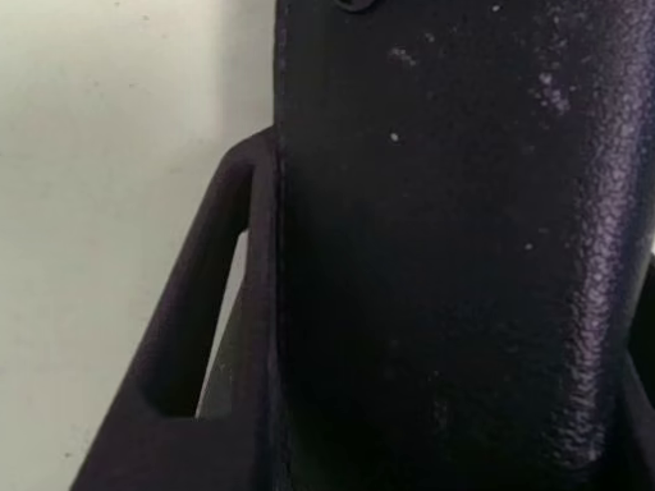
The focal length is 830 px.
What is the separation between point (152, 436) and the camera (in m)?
0.076

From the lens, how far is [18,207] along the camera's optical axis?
0.143m

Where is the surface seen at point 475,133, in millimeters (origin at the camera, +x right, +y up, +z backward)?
(14, 11, -79)

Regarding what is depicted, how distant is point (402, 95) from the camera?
8.5 centimetres

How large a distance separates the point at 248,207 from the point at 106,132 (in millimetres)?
45

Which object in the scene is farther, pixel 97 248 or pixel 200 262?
pixel 97 248

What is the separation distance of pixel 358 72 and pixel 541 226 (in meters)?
0.028

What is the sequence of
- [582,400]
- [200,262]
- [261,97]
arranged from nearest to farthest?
[582,400]
[200,262]
[261,97]

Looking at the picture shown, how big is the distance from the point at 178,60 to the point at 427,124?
0.227 feet

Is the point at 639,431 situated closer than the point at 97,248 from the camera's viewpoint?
Yes

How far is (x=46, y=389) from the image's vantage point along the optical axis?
0.466ft

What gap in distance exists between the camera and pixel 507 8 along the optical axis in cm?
7.5

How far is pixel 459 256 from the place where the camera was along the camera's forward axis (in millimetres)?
80

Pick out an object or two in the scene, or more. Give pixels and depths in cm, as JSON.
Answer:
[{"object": "black block", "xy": [499, 47], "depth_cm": 7.6}]

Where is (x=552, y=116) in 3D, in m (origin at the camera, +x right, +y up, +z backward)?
(0.020, 0.012, -0.073)

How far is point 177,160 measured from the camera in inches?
5.46

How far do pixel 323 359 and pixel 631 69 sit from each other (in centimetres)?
4.6

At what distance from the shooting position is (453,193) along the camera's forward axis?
8.0 centimetres
